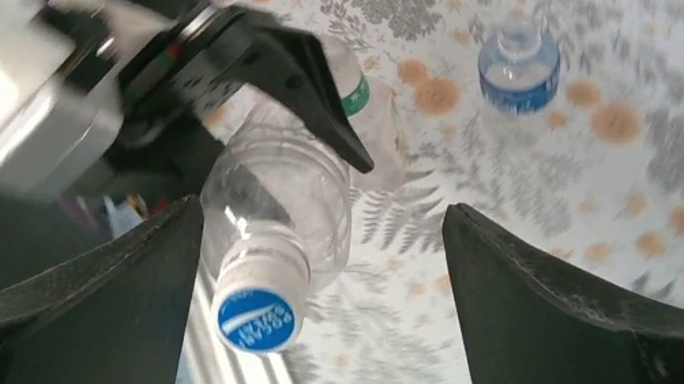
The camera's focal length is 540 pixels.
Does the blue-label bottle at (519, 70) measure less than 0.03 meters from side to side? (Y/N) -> N.
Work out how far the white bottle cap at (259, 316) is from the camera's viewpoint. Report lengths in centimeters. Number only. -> 16.8
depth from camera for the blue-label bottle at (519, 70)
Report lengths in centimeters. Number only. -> 41.8
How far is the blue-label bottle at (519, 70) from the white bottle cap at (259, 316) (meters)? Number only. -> 0.323
